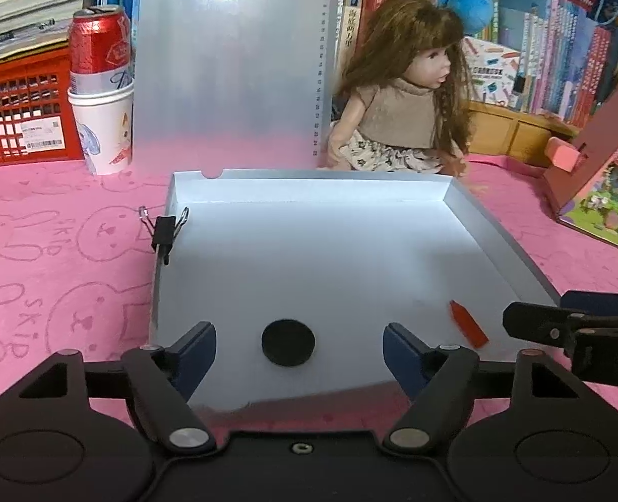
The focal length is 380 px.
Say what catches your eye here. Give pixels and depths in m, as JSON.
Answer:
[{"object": "grey tray", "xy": [481, 218], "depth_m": 0.351}, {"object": "black disc", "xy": [288, 342], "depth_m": 0.229}]

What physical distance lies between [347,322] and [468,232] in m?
0.190

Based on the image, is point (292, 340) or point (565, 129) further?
point (565, 129)

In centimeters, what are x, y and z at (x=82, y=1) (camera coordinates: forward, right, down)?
(27.8, -23.9, -26.2)

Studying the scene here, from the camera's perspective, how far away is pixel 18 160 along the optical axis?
36.7 centimetres

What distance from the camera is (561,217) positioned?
1.381 feet

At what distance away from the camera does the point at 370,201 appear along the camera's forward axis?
1.232ft

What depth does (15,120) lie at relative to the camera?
33.6cm

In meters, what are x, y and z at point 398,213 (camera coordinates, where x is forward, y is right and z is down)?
(0.369, 0.090, -0.037)

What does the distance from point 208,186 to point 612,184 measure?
0.507 m

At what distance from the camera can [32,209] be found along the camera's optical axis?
300 millimetres

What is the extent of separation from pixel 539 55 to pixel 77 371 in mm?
672

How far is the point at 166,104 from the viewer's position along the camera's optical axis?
357 mm

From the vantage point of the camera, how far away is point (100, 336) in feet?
0.701

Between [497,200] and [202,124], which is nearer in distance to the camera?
[202,124]

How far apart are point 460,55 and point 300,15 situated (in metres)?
0.196

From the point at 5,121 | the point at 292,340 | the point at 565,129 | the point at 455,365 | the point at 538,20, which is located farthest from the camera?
the point at 565,129

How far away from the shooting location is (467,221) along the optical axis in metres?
0.370
